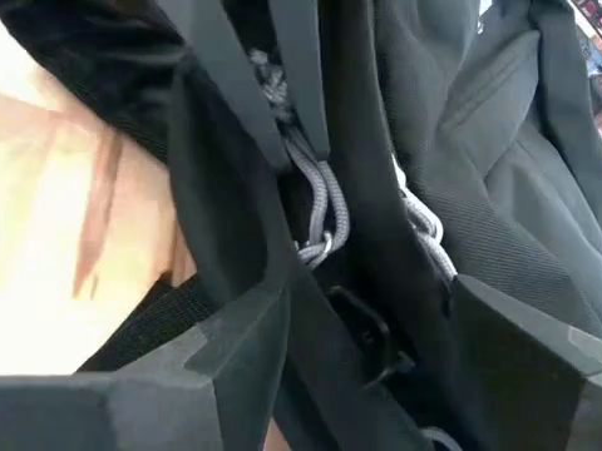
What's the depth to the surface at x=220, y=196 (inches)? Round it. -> 5 inches.
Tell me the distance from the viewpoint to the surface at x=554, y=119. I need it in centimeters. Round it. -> 25 centimeters.
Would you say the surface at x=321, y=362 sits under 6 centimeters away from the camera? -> Nope.
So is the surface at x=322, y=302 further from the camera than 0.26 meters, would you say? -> Nope.
